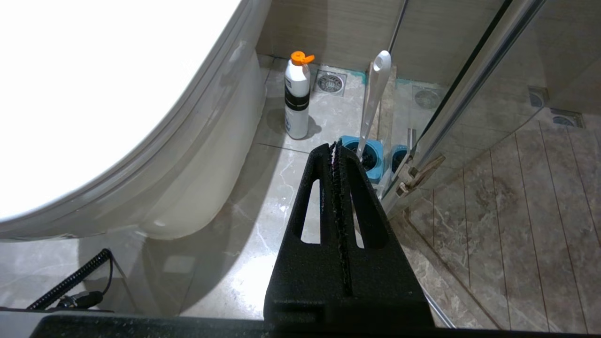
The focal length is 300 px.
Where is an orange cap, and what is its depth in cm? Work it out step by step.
Pixel: (298, 59)
Edges: (291, 58), (314, 58)
Span in pixels = 314 - 291 = 23 px
Physical span ≈ 5.2 cm
Distance = focal length * physical span / span in pixels = 300 * 5.2 / 23 = 67.8 cm
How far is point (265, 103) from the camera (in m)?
0.89
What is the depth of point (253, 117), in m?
0.83
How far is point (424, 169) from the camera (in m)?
0.43
